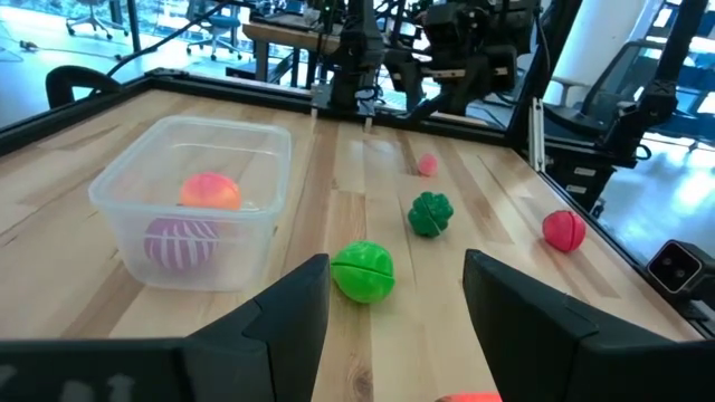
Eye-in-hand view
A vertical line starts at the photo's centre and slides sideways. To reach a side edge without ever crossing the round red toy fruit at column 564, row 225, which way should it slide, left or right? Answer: Left
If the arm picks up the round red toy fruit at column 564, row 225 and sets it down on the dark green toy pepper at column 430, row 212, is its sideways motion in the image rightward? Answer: No
